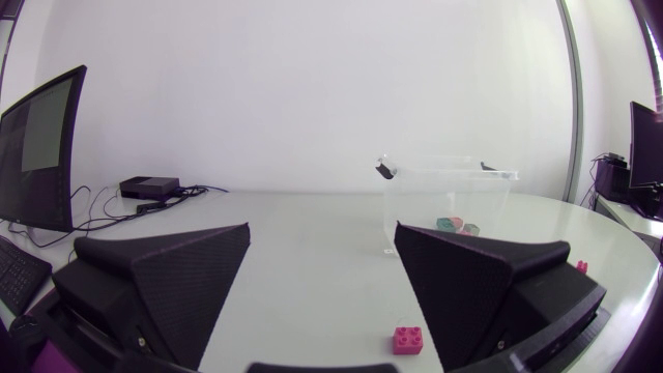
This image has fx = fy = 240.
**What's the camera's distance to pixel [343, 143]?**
0.791 meters.

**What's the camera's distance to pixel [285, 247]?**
0.463 meters.

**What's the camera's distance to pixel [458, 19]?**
0.681 meters.

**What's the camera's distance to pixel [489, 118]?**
0.768 meters.

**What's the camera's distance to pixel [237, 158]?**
0.798 meters.

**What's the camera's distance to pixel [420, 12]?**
0.684 meters.

